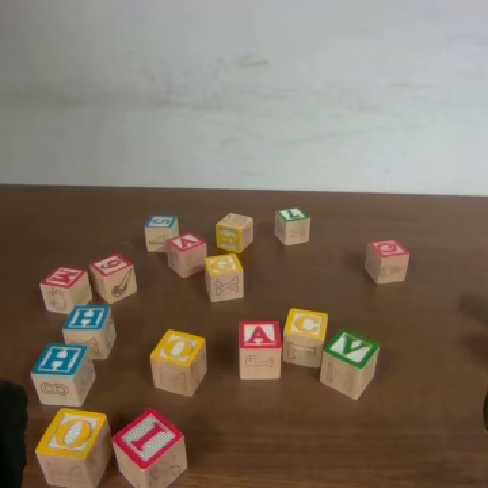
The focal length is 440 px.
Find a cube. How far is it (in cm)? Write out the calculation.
Pixel: (61, 373)
Edge pixels: (31, 375), (94, 375)
Apparent span = 94 − 31 = 63 px
Actual span ≈ 4.2 cm
Depth = focal length × actual span ÷ apparent span = 440 × 4.2 ÷ 63 = 29.3 cm
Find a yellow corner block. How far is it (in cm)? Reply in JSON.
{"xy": [73, 429], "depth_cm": 25.3}
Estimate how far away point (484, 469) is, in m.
0.262
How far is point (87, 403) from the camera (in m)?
0.307
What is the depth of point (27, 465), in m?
0.267
